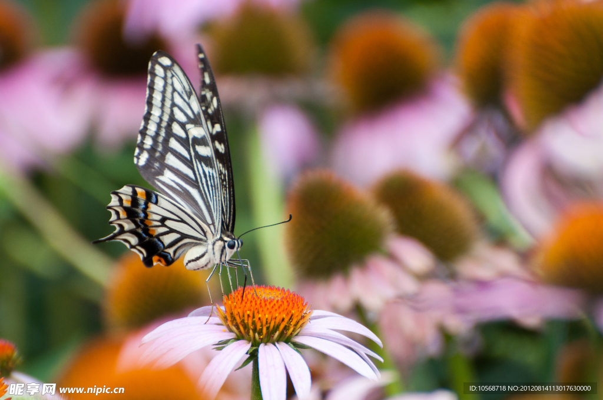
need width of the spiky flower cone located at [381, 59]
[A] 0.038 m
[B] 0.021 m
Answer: [A] 0.038 m
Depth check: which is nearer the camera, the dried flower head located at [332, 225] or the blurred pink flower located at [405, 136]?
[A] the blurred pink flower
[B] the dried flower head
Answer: [B] the dried flower head
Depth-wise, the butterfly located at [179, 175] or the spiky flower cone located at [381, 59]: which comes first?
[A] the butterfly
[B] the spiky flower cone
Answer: [A] the butterfly
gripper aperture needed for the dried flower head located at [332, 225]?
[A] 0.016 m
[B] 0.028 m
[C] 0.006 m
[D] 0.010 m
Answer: [B] 0.028 m
